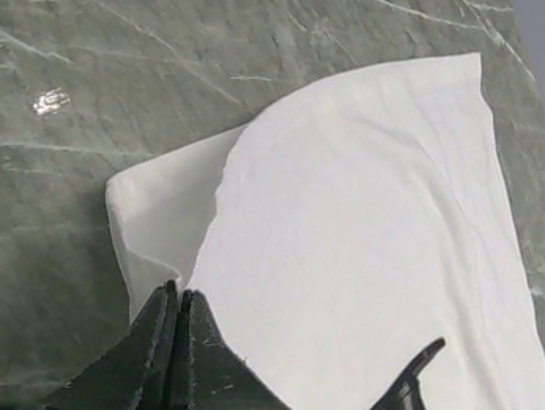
> the depth at the spot at pixel x=416, y=164?
45.7 centimeters
> Now find how far the spot at pixel x=454, y=164 is from the spot at pixel x=63, y=172.
31.7 centimeters
> Could you estimate how far the spot at pixel x=331, y=395 is from the camera?
36.7 centimeters
> In this photo, does the spot at pixel x=251, y=177 lie less than 60 centimeters from the point the shot was taken from? Return a boolean.
True
> In this image, which is closer: the spot at pixel x=63, y=172 or the spot at pixel x=454, y=164?
The spot at pixel x=63, y=172
> please estimate depth for the spot at pixel x=74, y=38
29.1 centimeters
> depth from camera for the spot at pixel x=24, y=186
26.4 centimeters
